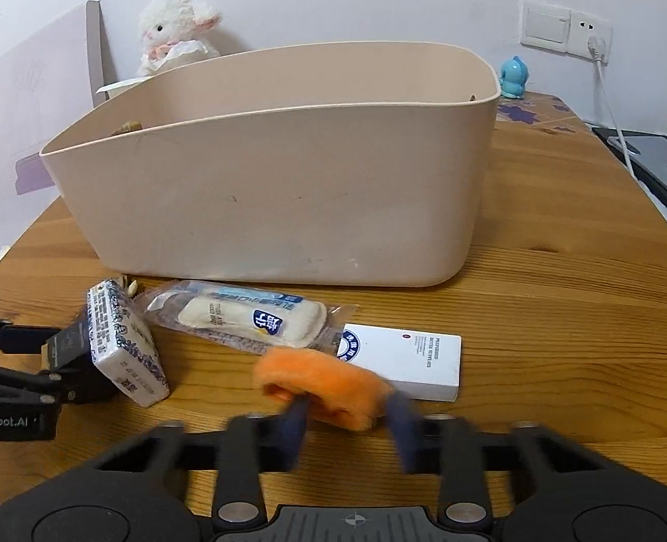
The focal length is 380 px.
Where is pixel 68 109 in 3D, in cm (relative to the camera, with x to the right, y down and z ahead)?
(-56.0, -35.7, 62.5)

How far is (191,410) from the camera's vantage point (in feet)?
0.604

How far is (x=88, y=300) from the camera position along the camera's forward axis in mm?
191

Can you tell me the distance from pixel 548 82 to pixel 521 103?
0.128 m

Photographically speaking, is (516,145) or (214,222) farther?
(516,145)

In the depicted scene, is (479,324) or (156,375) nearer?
(156,375)

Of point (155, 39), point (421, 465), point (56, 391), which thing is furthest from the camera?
point (155, 39)

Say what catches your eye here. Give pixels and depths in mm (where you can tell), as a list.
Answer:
- blue figurine (512, 78): 507 mm
- white box (404, 362): 177 mm
- beige plastic bin (280, 176): 174 mm
- orange fuzzy ring (321, 388)
- wrapped snack bar (249, 315): 200 mm
- blue-patterned white pack (125, 341): 165 mm

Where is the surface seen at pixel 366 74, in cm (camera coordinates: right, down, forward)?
(2.7, -17.6, 31.3)

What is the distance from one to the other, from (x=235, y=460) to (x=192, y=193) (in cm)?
15.1

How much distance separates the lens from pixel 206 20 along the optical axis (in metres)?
0.506

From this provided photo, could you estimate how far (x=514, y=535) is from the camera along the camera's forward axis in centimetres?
4.4

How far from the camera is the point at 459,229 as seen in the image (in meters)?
0.195

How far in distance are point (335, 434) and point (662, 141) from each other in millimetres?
765

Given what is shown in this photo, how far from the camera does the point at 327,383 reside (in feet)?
0.460

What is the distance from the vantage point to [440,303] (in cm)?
22.2

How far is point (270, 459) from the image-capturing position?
8.5 centimetres

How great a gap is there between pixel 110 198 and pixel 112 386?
0.110 metres
